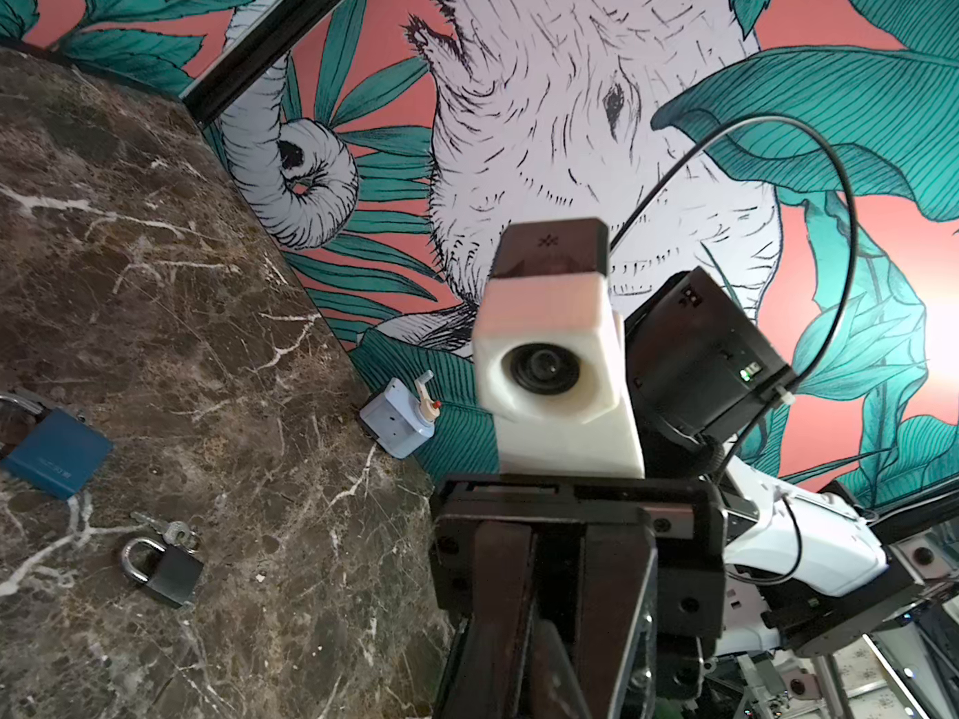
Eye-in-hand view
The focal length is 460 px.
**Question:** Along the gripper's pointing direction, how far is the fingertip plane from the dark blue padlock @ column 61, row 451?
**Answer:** About 18.4 cm along the axis.

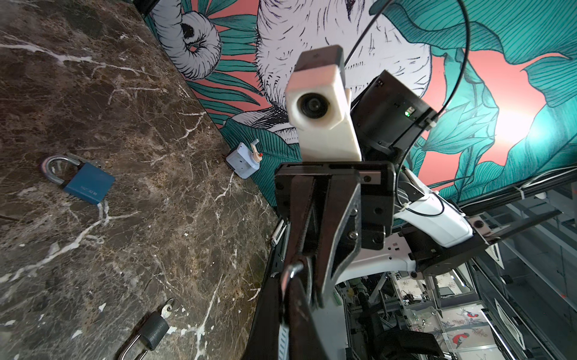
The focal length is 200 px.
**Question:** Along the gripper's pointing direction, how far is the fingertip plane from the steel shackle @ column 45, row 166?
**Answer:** About 16.4 cm along the axis.

